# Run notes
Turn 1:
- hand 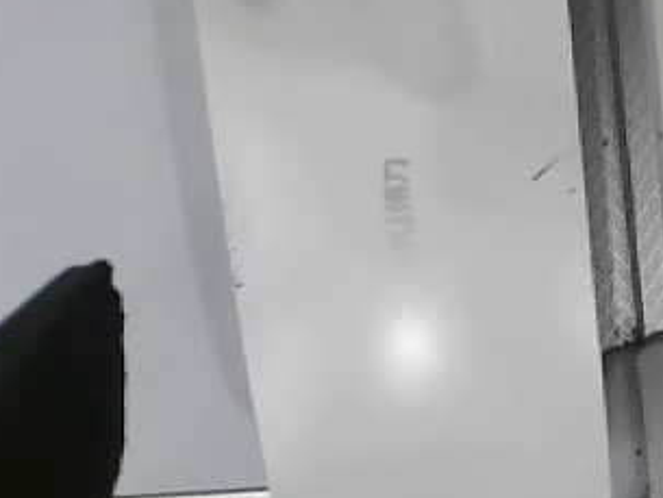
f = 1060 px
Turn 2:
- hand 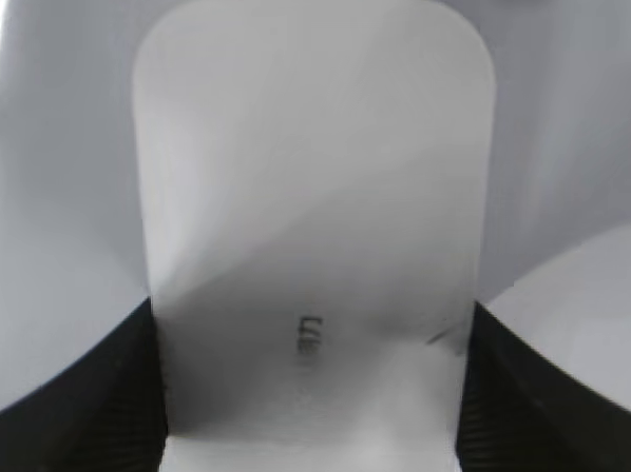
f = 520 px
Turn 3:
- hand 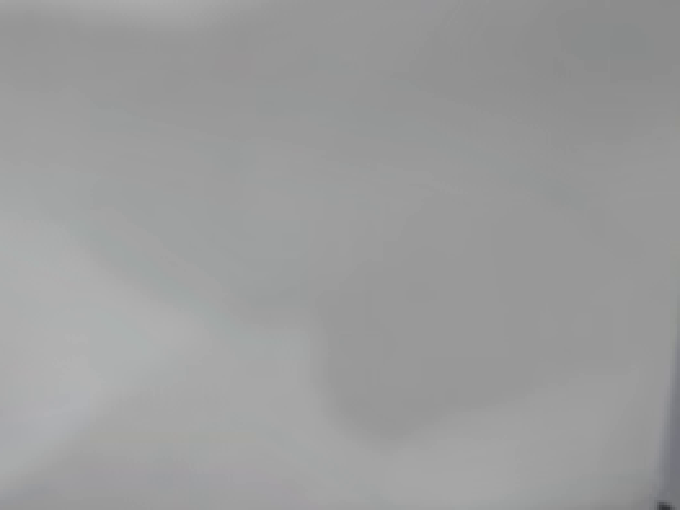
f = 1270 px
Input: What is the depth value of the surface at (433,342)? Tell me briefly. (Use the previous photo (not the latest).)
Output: Depth: 99 mm.
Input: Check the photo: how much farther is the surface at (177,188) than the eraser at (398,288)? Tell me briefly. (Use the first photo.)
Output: Something like 36 mm.
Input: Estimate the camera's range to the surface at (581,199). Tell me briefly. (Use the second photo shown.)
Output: Looks like 116 mm.
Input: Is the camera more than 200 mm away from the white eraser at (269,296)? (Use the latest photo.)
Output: Nope.
